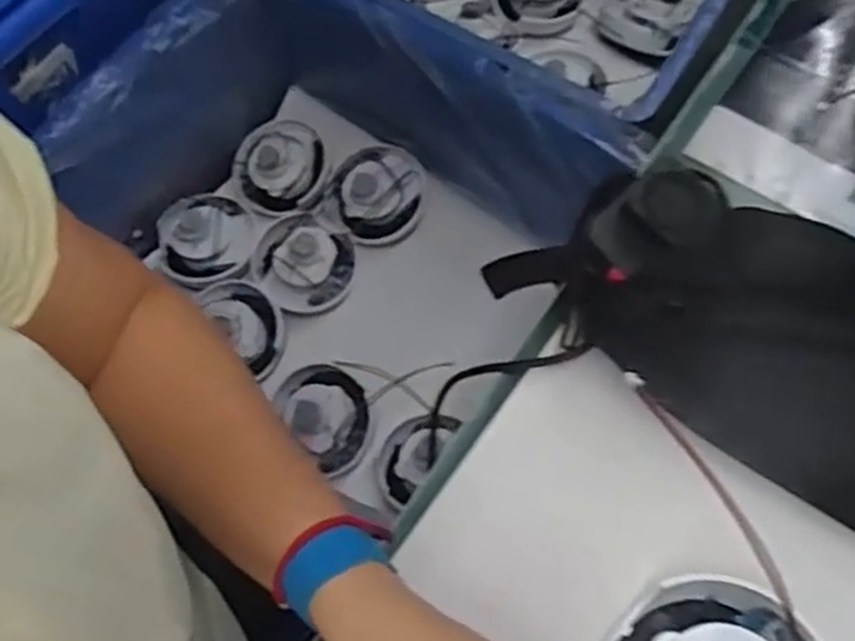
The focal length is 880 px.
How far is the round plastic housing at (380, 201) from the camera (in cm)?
94.6
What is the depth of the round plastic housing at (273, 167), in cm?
95.4
